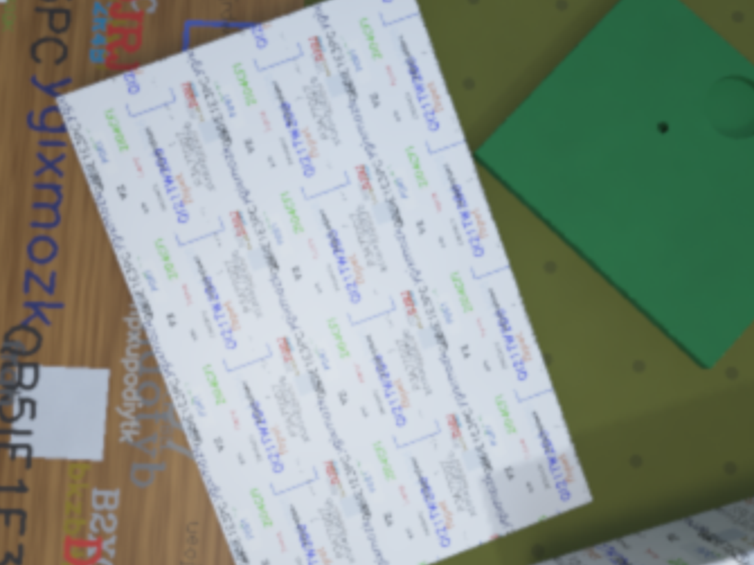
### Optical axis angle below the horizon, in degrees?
86

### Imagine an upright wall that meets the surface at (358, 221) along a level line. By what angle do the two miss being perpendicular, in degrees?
9

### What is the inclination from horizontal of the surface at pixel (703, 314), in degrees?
0

